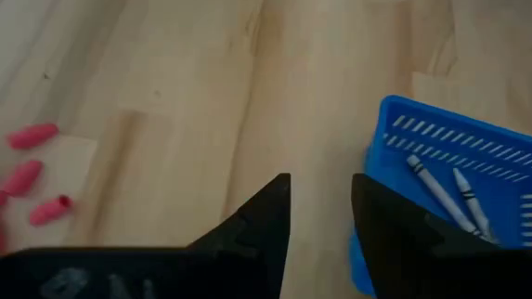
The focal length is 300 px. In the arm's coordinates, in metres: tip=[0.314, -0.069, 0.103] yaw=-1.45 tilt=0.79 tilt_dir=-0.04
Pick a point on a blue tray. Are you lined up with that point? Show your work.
Blue tray: at (529, 175)
Going straight down, the gripper lands at: (290, 228)
Gap right in the picture ≈ 0.176 m
Gap up in the picture ≈ 0.036 m
Picture right, in the arm's axes = (cos(yaw), sin(yaw)) = (cos(-1.45), sin(-1.45)) = (0.121, -0.993)
Picture up, in the arm's axes = (-sin(yaw), cos(yaw)) = (0.993, 0.121)
Move = gap right × picture right + gap up × picture up = 0.176 × (0.121, -0.993) + 0.036 × (0.993, 0.121) = (0.057, -0.170) m
New position = tip + move = (0.314, -0.069) + (0.057, -0.170) = (0.371, -0.239) m
Length of the move = √(0.057² + (-0.170)²) = 0.179 m
Lined up (within 0.02 m)? 0.179 ≥ 0.02, so no
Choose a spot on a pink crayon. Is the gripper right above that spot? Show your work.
Pink crayon: at (17, 185)
Going straight down, the gripper lands at: (290, 228)
Gap right in the picture ≈ -0.172 m
Gap up in the picture ≈ 0.022 m
Picture right, in the arm's axes = (cos(yaw), sin(yaw)) = (cos(-1.45), sin(-1.45)) = (0.121, -0.993)
Picture up, in the arm's axes = (-sin(yaw), cos(yaw)) = (0.993, 0.121)
Move = gap right × picture right + gap up × picture up = -0.172 × (0.121, -0.993) + 0.022 × (0.993, 0.121) = (0.001, 0.173) m
New position = tip + move = (0.314, -0.069) + (0.001, 0.173) = (0.315, 0.104) m
Length of the move = √(0.001² + 0.173²) = 0.173 m
Lined up (within 0.02 m)? 0.173 ≥ 0.02, so no
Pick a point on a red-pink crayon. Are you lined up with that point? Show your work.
Red-pink crayon: at (48, 212)
Going straight down, the gripper lands at: (290, 228)
Gap right in the picture ≈ -0.149 m
Gap up in the picture ≈ 0.006 m
Picture right, in the arm's axes = (cos(yaw), sin(yaw)) = (cos(-1.45), sin(-1.45)) = (0.121, -0.993)
Picture up, in the arm's axes = (-sin(yaw), cos(yaw)) = (0.993, 0.121)
Move = gap right × picture right + gap up × picture up = -0.149 × (0.121, -0.993) + 0.006 × (0.993, 0.121) = (-0.012, 0.149) m
New position = tip + move = (0.314, -0.069) + (-0.012, 0.149) = (0.302, 0.080) m
Length of the move = √((-0.012)² + 0.149²) = 0.149 m
Lined up (within 0.02 m)? 0.149 ≥ 0.02, so no
